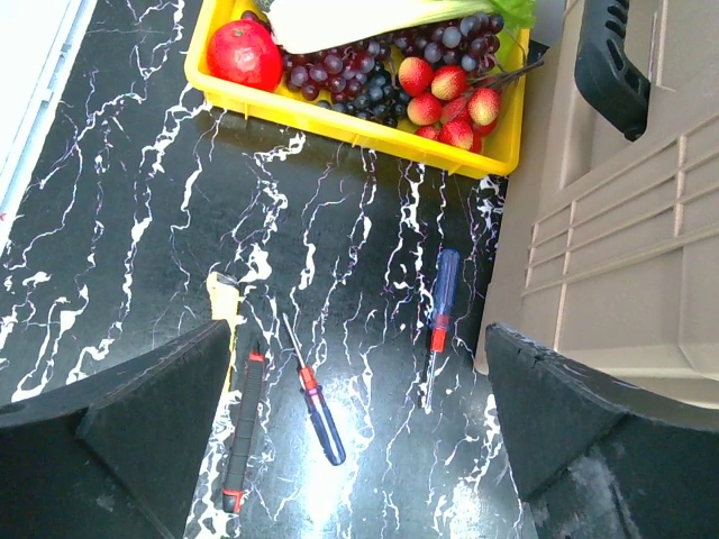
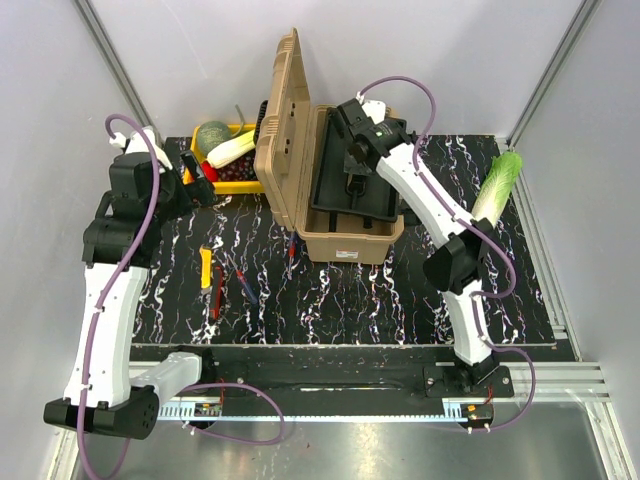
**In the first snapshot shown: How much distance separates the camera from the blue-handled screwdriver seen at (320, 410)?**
0.447 m

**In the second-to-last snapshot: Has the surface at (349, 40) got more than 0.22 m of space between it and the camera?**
Yes

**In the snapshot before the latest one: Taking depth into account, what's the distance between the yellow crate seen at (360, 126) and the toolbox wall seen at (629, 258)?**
0.319 m

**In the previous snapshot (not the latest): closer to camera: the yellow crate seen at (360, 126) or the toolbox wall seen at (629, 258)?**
The toolbox wall

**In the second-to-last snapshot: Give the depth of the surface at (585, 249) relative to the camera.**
0.259 m

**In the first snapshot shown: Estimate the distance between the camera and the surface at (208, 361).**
0.128 m

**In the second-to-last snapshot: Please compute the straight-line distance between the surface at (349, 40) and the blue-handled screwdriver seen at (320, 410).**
0.385 m

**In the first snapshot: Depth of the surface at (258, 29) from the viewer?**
0.444 m

